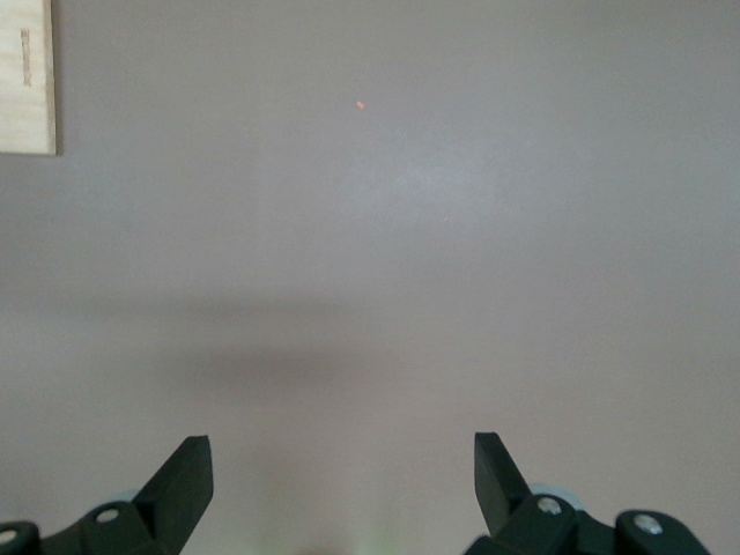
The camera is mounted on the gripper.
Euclidean distance the spot at x=123, y=409 to the spot at x=345, y=420 (cm)	33
the spot at x=345, y=420 depth from viewpoint (cm)	66
the spot at x=57, y=434 camera depth (cm)	65
the spot at x=264, y=288 depth (cm)	63
distance from the spot at x=264, y=288 to the spot at x=178, y=346 (cm)	15
the spot at x=123, y=409 depth value (cm)	65
